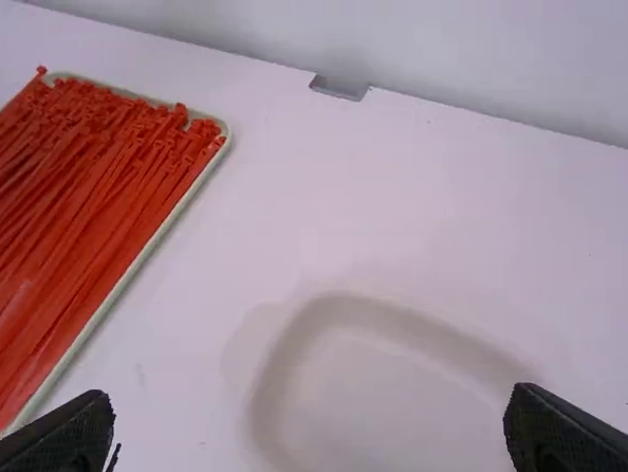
**Question:** Find: distance between gripper tips and the small grey bracket at <338, 87>. I need it in mm.
**Answer:** 449 mm

**Question:** Determine if the end effector, advanced 400 mm along its pointing direction, would still be short of the pale flat tray at <110, 301>.
**Answer:** no

**Question:** Is the pale flat tray at <110, 301> positioned to the left or right of the gripper in this frame?
**Answer:** left

**Question:** Please report the distance between the fingertips and the small white bowl at <381, 402>. I need it in mm.
**Answer:** 212 mm

